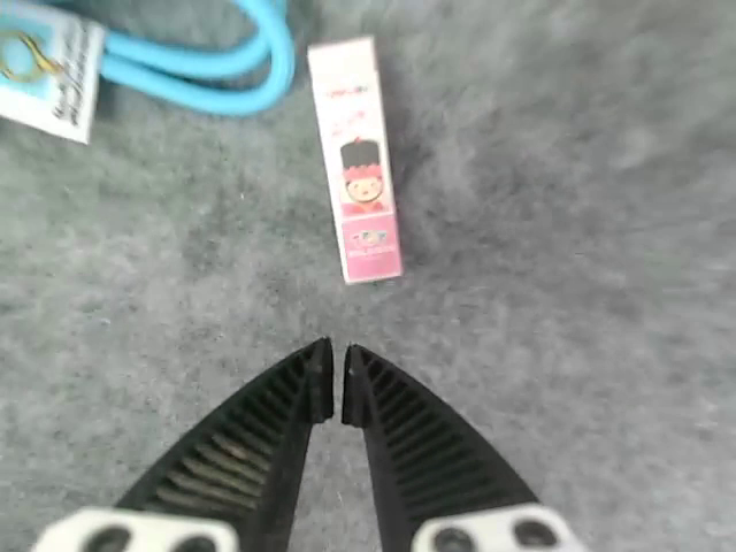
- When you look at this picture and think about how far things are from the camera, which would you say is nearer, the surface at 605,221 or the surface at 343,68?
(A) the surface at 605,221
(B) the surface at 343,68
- B
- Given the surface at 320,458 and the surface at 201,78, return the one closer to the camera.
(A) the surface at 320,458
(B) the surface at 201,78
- B
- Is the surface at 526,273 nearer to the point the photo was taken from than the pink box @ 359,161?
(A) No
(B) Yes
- A
